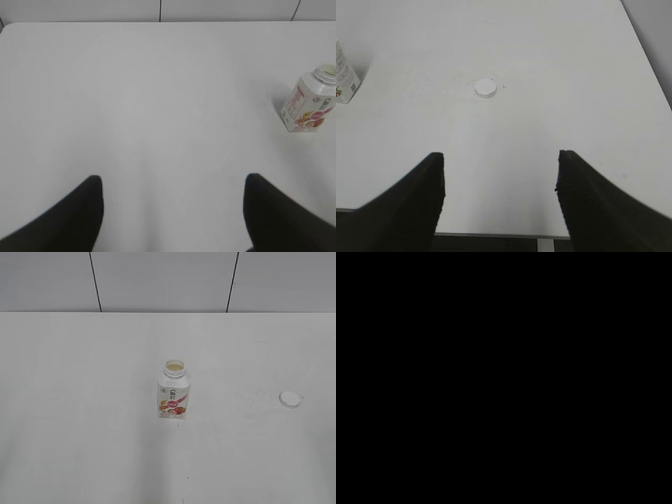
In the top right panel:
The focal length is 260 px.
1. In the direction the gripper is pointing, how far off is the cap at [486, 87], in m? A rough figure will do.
Around 0.34 metres to go.
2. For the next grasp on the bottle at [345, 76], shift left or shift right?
I'm going with left.
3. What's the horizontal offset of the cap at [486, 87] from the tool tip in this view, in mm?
23 millimetres left.
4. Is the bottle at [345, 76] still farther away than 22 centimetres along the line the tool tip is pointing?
yes
